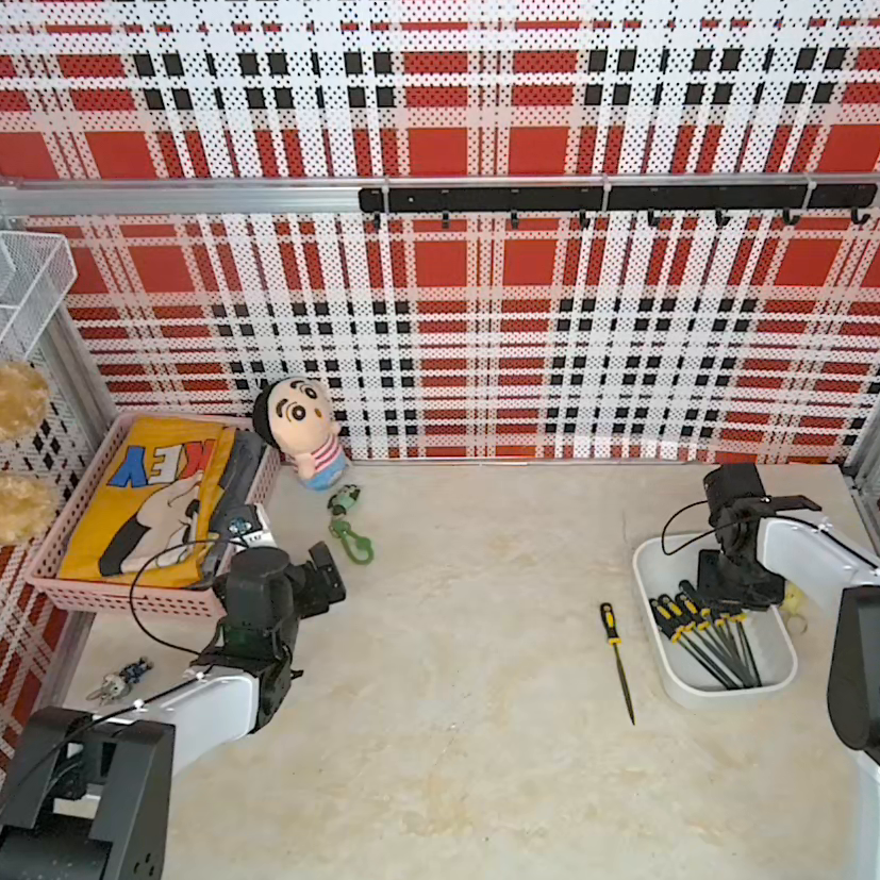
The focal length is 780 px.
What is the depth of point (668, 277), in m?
1.038
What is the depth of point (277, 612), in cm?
74.9
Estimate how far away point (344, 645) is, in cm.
104.7
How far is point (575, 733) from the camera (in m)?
0.964
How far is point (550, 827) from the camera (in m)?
0.881
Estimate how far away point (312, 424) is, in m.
1.120
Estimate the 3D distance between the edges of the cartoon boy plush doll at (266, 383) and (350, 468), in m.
0.174
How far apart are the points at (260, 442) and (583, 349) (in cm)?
49.8
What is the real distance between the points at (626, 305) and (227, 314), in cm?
54.9
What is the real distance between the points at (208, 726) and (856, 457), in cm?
109.0
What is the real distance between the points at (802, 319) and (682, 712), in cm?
57.2
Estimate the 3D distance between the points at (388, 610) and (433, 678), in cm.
12.1
